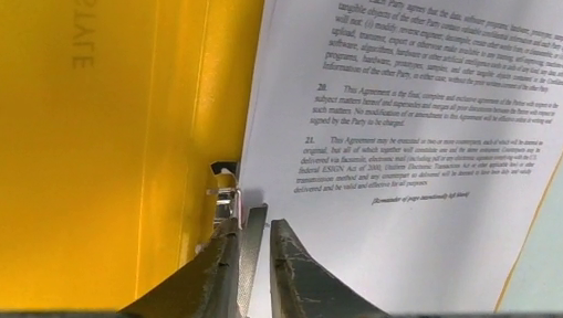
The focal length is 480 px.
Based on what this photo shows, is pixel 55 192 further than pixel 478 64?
No

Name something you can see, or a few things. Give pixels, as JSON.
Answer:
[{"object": "lever", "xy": [250, 251]}]

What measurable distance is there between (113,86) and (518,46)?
7.36 inches

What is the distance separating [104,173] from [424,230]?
168 mm

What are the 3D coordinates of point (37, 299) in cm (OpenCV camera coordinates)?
(-7.8, 4.5, 14.6)

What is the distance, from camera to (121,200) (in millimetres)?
150

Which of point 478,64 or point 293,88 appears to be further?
point 478,64

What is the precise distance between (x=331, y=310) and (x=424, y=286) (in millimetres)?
209

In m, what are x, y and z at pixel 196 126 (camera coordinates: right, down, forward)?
(-0.028, -0.011, 0.155)

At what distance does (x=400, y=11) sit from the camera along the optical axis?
0.18 meters

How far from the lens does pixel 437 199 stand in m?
0.24

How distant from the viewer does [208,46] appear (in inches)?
5.77

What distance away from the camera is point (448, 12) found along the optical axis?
0.20 meters

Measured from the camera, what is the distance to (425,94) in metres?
0.21

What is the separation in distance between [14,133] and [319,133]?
0.346ft

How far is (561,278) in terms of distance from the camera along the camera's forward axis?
368mm

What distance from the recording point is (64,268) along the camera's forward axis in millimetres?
147

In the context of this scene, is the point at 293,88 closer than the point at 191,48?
No
